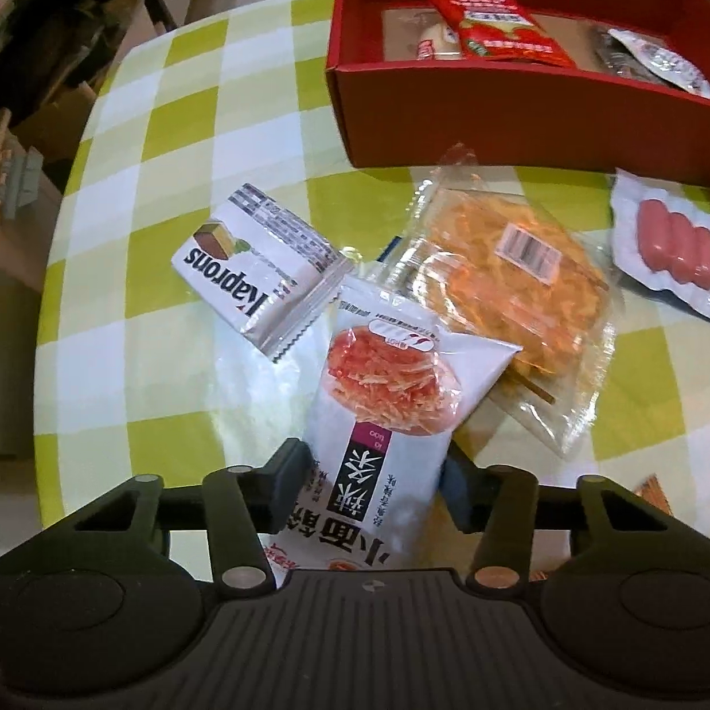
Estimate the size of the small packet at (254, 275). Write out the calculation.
Real size: about 5.6 cm
Edge pixels: (219, 315), (302, 221)
Size in the image = sqrt((302 - 219)^2 + (315 - 221)^2) = 125 px
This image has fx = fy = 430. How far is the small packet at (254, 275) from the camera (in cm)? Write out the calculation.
Distance from the camera = focal length * real size / size in the image = 430 * 5.6 / 125 = 19.3 cm
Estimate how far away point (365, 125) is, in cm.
17.8
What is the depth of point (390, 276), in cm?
16.5
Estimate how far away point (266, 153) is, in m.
0.219
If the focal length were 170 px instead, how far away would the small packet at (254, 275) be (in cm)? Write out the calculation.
Distance from the camera = focal length * real size / size in the image = 170 * 5.6 / 125 = 7.6 cm
